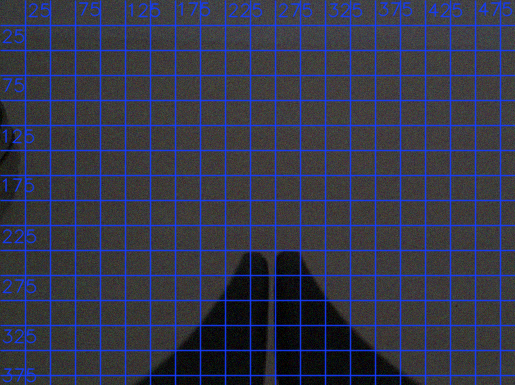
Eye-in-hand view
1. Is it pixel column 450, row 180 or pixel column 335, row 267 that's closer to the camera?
pixel column 335, row 267
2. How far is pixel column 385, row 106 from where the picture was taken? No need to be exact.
0.52 metres
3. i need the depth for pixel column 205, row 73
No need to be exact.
0.57 metres
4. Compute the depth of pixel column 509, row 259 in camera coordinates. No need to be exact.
0.35 metres
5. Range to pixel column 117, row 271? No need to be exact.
0.33 metres
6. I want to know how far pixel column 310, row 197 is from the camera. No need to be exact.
0.40 metres
